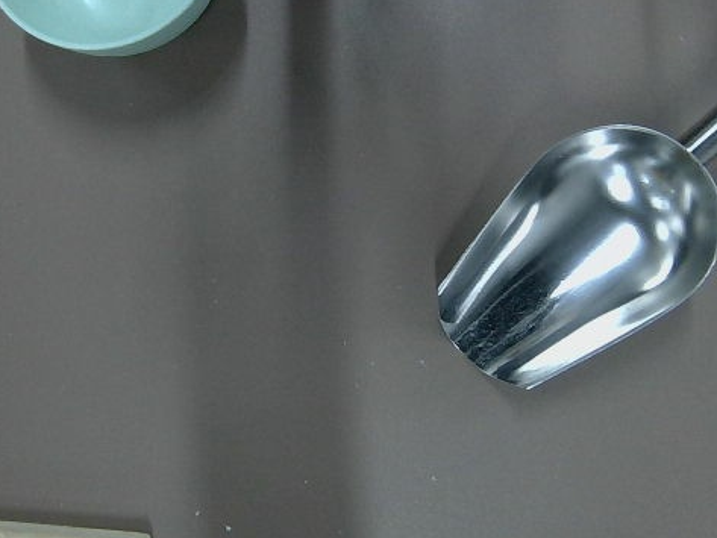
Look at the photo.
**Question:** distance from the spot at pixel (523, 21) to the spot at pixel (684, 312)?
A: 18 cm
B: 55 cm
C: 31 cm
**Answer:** A

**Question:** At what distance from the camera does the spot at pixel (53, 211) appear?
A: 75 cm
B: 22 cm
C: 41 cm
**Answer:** C

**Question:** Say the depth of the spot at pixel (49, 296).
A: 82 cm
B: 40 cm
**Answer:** B

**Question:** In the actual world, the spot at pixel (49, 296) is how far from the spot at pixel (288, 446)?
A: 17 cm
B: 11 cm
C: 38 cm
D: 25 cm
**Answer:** A

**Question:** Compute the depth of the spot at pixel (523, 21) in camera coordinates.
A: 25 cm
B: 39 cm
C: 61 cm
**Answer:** B

